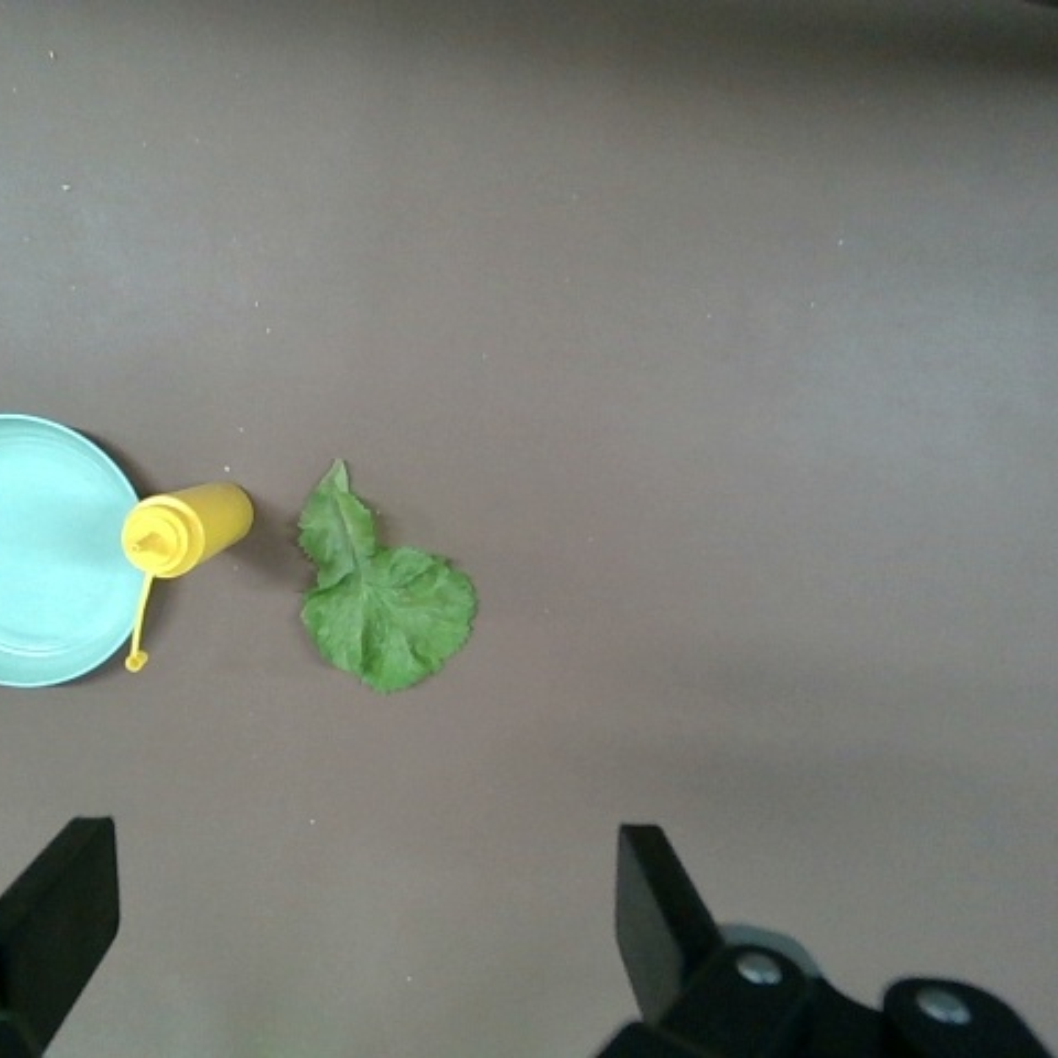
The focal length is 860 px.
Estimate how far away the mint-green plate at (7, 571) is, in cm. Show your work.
Actual span ≈ 19.8 cm
Edge pixels: (1, 414), (16, 685)
Apparent span = √((16 − 1)² + (685 − 414)²) = 271 px
Depth = focal length × actual span ÷ apparent span = 860 × 19.8 ÷ 271 = 62.8 cm
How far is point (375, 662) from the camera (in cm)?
62.7
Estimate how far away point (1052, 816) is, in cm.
63.9
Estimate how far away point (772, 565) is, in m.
0.621
